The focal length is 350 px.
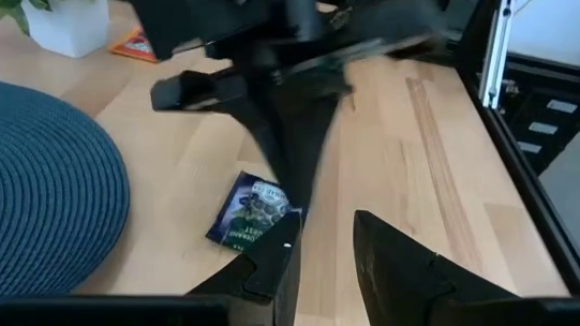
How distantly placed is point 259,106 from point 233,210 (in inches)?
4.12

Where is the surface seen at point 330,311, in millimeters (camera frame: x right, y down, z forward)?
(27, 98, 226)

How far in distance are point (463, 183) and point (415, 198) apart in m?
0.066

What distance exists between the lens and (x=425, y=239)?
11.10 inches

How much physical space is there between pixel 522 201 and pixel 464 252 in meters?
0.116

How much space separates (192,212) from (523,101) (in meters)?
0.575

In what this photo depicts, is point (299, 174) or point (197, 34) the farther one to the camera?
point (299, 174)

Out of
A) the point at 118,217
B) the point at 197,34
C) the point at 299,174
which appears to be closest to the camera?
the point at 197,34

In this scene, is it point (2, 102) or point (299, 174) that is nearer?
point (299, 174)

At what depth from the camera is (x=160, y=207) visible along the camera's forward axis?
0.270 m

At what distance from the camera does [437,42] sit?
0.166 metres

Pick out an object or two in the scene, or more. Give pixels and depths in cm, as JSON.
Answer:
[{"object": "orange sachet", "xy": [134, 45], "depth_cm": 43.6}]

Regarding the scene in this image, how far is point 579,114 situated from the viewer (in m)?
0.565

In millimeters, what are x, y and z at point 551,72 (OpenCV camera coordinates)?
(425, -147, 551)

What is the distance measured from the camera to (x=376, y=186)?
1.057 feet

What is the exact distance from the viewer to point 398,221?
0.959 ft

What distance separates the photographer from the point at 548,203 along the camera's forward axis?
331 millimetres

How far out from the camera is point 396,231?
0.091 m
